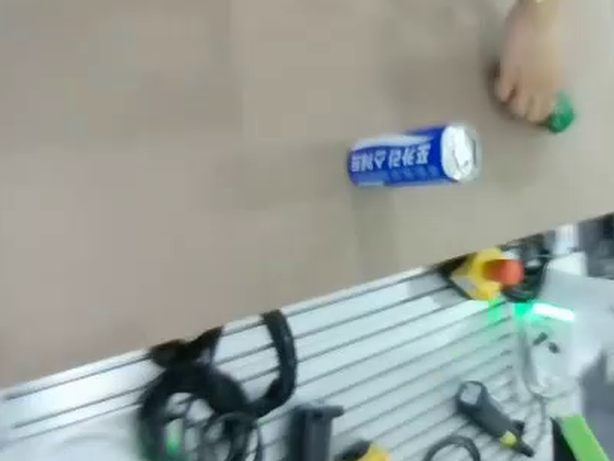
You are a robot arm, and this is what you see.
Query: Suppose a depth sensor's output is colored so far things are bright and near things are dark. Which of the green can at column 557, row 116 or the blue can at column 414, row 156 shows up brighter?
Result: the green can
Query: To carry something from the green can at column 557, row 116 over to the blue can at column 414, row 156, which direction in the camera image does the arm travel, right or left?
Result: left
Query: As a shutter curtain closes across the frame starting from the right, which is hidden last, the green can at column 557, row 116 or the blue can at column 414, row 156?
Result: the blue can
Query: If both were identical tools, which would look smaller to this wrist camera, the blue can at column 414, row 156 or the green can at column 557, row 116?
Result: the green can
